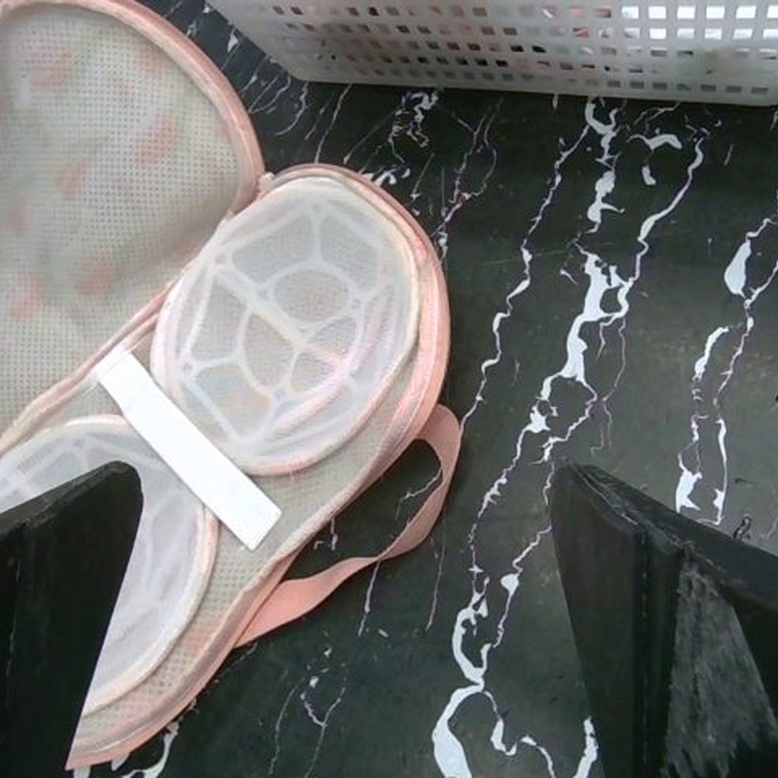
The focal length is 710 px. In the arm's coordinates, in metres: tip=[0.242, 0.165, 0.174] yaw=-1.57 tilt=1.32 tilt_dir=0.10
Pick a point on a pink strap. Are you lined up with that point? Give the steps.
Pink strap: at (302, 592)
Going straight down, the gripper lands at: (485, 588)
Offset right in the picture ≈ -0.079 m
Offset up in the picture ≈ 0.002 m
Picture right, in the arm's axes = (cos(yaw), sin(yaw)) = (cos(-1.57), sin(-1.57)) = (0.001, -1.000)
Picture up, in the arm's axes = (-sin(yaw), cos(yaw)) = (1.000, 0.001)
Move = offset right * picture right + offset up * picture up = -0.079 * (0.001, -1.000) + 0.002 * (1.000, 0.001) = (0.002, 0.079) m
Target = tip + move = (0.242, 0.165) + (0.002, 0.079) = (0.244, 0.244) m
Length of the move = sqrt(0.002^2 + 0.079^2) = 0.079 m
Lined up (within 0.02 m)? 0.079 >= 0.02, so no
